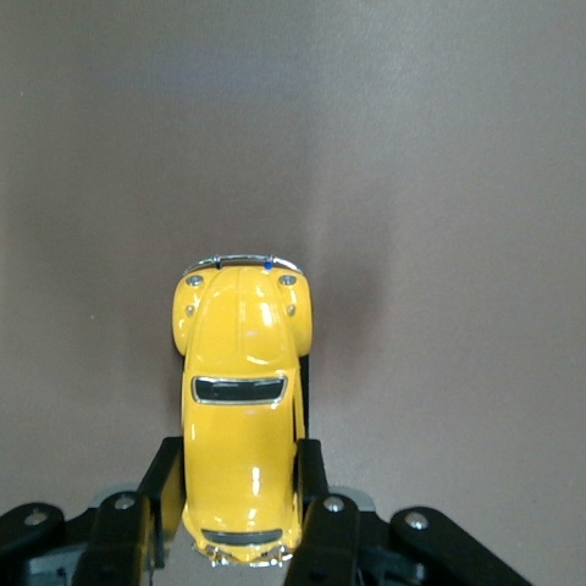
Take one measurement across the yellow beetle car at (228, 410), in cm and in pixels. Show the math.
Real span ≈ 3.8 cm
Opposite edges: (182, 410), (305, 410)
Span in the image = 305 − 182 = 123 px
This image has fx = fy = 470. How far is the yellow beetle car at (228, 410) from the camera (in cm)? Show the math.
Distance from the camera = focal length × real span / span in the image = 470 × 3.8 / 123 = 14.5 cm
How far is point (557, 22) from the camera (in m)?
0.164
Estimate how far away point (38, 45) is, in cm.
16.3
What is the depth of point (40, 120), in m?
0.165
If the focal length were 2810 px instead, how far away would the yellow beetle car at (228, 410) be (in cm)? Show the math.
Distance from the camera = focal length × real span / span in the image = 2810 × 3.8 / 123 = 86.8 cm
